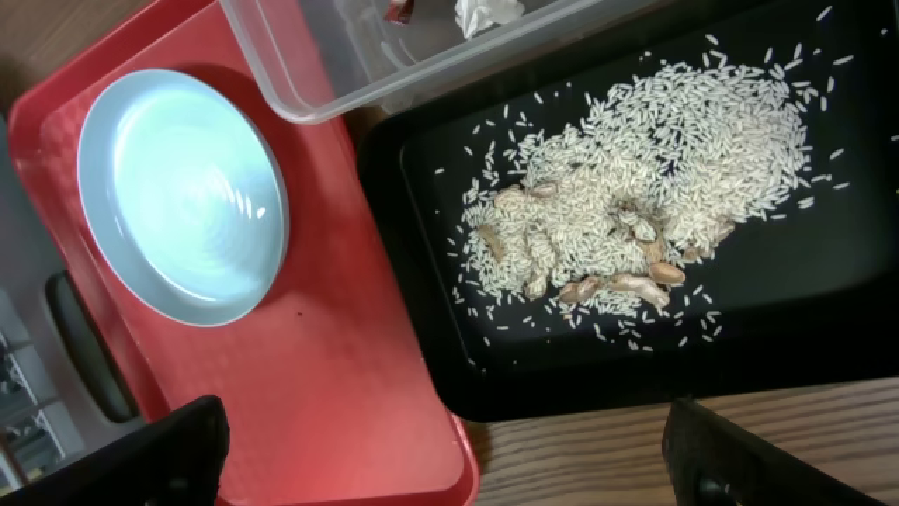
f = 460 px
Question: Does the plate at <183, 191> sit on the left-hand side of the gripper in this picture?
Answer: yes

Question: Find the gripper displacement, left-right and up-down in the camera view, that aligns it with the red tray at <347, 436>. In inches, please. Positive means right and up.
Answer: [-3.1, -8.4]

Question: How far does the arm still need to advance before the fingertips are even with the plate at <183, 191>, in inches?
Answer: 10.0

Question: Give the along-axis distance from the fingertip plane to the red tray. In inches, please.
Answer: 7.7

